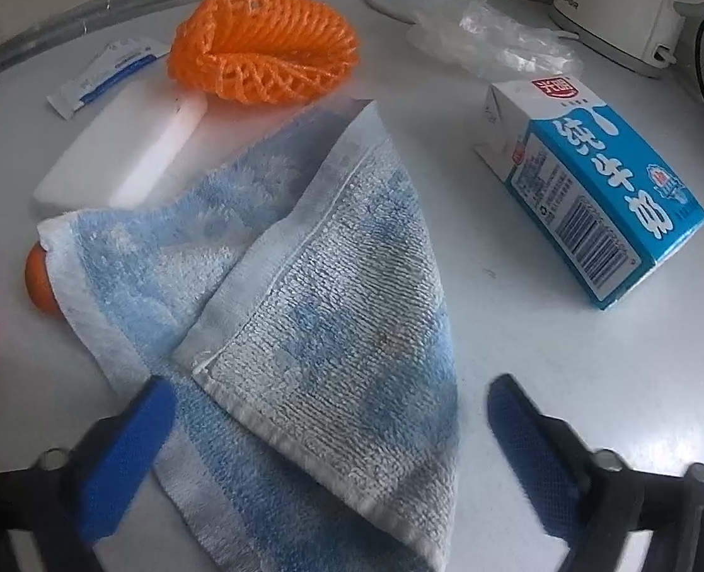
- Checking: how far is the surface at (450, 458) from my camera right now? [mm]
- About 99 millimeters
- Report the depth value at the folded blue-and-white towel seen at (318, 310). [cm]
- About 13 centimeters
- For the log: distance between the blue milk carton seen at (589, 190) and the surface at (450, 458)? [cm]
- About 11 centimeters
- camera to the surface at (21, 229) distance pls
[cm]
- About 15 centimeters
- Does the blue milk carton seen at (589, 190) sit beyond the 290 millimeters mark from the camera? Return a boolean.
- False
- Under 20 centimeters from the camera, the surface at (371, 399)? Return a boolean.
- True
